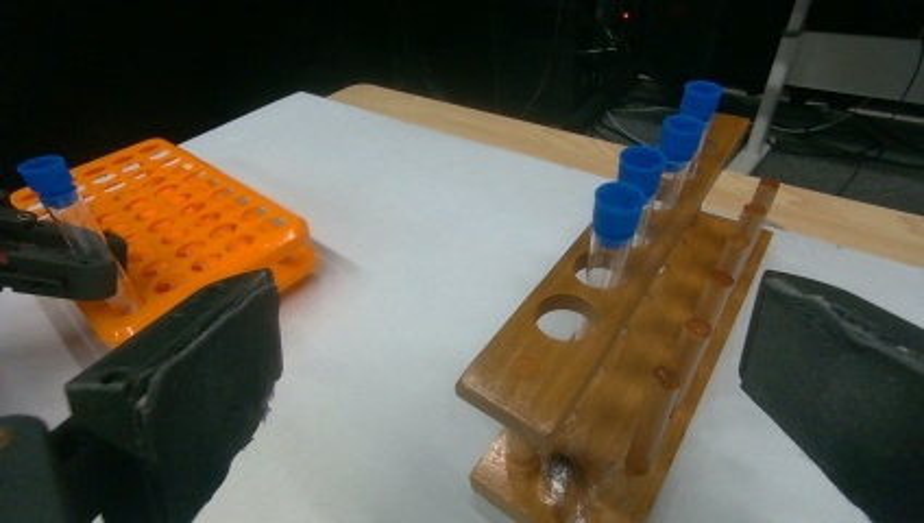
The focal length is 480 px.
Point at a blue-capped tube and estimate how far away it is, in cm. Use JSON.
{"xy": [617, 197], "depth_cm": 16.1}
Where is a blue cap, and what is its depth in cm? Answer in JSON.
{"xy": [643, 162], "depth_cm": 17.9}
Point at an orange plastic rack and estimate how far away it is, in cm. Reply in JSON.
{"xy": [205, 232], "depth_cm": 30.2}
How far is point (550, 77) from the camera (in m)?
1.57
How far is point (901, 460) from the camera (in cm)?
6.1
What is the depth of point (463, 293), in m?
0.31
